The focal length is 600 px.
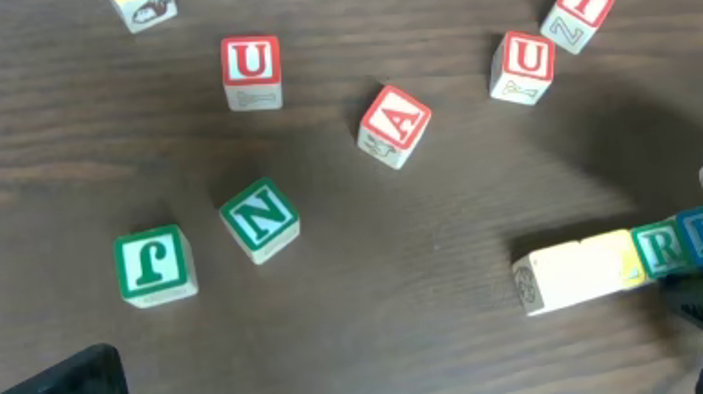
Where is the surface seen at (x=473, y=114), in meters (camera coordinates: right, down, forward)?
(0.075, -0.050, 0.354)

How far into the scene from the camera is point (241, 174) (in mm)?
331

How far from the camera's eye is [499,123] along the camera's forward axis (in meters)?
0.354

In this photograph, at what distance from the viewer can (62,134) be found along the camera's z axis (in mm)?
331

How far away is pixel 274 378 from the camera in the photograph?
0.982 ft

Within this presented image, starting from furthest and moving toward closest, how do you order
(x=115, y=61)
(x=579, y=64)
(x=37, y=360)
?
1. (x=579, y=64)
2. (x=115, y=61)
3. (x=37, y=360)

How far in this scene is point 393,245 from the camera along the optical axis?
1.065 feet

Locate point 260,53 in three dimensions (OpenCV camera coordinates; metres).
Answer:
(-0.048, -0.077, 0.321)

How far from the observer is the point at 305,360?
0.303 meters

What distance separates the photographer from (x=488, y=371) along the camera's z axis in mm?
308

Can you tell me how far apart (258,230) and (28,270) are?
11.7 cm

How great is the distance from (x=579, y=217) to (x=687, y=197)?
7.5 cm

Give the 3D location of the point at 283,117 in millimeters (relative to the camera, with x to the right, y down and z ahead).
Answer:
(-38, -46, 344)

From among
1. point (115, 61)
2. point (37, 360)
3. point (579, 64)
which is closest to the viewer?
point (37, 360)

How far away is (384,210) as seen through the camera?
0.331 m

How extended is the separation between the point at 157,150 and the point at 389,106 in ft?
0.421

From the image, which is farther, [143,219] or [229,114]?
[229,114]

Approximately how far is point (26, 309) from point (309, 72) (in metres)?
0.191

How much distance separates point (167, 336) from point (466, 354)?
0.151 meters

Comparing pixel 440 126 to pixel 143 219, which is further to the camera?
pixel 440 126

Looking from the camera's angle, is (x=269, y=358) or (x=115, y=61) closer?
(x=269, y=358)

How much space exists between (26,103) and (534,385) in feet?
1.022

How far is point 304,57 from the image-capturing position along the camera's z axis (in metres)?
0.357
